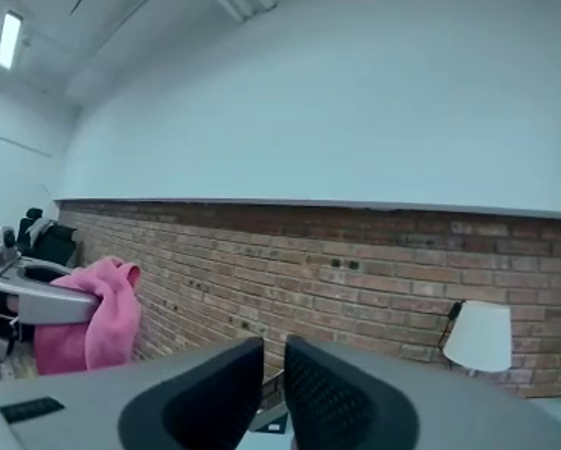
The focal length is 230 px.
<question>I need to know if pixel (294, 16) is closer than 200 cm to the camera. Format: JSON</question>
<answer>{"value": true}</answer>
<question>So how far away from us is the cloth at (115, 325) in this picture? I need it in cm. Format: JSON</question>
<answer>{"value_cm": 16.6}</answer>
<question>Find the distance between pixel (163, 197) and the cloth at (115, 325). I need it in cm. Format: JSON</question>
<answer>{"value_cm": 121.6}</answer>
<question>Pixel (397, 162) or pixel (108, 119): which one is farther away from the camera? Format: JSON</question>
<answer>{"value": "pixel (108, 119)"}</answer>
<question>Report the depth value at pixel (163, 197). I need it in cm. Format: JSON</question>
<answer>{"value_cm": 123.3}</answer>
<question>Does the gap between the lens and pixel (66, 250) exceed 100 cm? Format: JSON</question>
<answer>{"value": true}</answer>
<question>Give me the range from the camera to pixel (110, 90). I need it in cm. Format: JSON</question>
<answer>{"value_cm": 221.7}</answer>
<question>how far away is pixel (397, 162) from pixel (368, 93)
I need it in cm. Format: JSON</question>
<answer>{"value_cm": 31.5}</answer>
